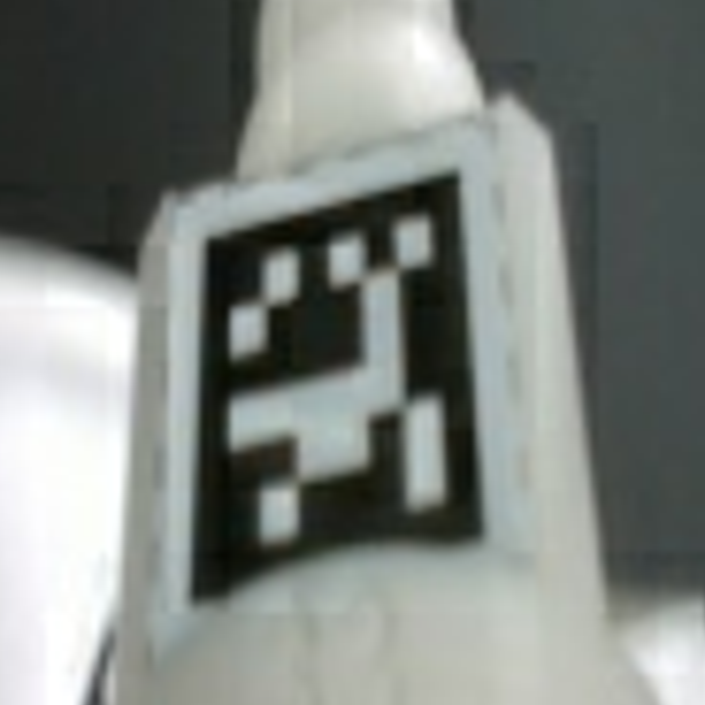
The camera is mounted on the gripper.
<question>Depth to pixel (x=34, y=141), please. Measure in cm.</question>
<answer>18.5 cm</answer>
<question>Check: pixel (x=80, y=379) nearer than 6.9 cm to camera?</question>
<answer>No</answer>
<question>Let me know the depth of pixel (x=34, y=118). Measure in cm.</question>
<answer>18.5 cm</answer>
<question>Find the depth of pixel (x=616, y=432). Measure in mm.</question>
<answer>211 mm</answer>
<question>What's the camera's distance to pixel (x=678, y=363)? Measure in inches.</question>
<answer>8.5 in</answer>
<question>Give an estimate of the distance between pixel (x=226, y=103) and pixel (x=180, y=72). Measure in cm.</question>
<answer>0.8 cm</answer>
